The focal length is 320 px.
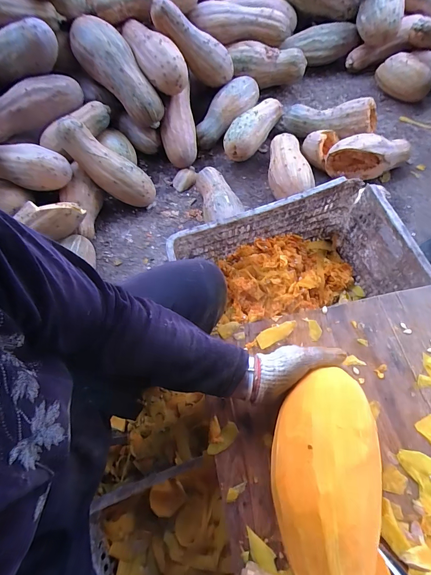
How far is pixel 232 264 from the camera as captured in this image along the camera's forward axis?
874 millimetres

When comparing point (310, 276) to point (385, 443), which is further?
point (310, 276)

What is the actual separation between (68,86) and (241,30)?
23.73 inches

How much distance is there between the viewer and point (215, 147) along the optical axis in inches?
43.69

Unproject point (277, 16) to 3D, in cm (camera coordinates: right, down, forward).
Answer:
(21.6, -94.3, 110.6)

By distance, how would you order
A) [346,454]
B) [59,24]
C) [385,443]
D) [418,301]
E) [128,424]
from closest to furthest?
[346,454] → [385,443] → [418,301] → [128,424] → [59,24]

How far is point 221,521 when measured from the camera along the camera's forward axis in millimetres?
524

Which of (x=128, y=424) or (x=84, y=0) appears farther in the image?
(x=84, y=0)

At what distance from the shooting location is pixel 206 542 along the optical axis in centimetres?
51.8

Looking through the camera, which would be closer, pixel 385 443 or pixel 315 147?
pixel 385 443

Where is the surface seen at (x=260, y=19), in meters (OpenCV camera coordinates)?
(0.151, -0.897, 1.062)

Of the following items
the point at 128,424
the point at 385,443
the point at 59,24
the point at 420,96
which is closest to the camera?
the point at 385,443

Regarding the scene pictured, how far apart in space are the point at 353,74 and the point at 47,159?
1186mm

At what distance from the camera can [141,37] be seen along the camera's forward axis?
927 millimetres

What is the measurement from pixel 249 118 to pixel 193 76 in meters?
0.276

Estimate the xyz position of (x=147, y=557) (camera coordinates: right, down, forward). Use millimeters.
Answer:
(-117, 466, 550)

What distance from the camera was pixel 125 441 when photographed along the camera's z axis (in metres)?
0.761

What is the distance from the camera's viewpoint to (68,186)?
0.933 metres

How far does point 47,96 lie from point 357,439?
1.118 metres

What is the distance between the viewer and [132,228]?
103.4 centimetres

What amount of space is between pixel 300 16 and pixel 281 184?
0.762 m

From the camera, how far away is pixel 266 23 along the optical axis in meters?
1.084

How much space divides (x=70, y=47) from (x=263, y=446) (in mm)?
1146
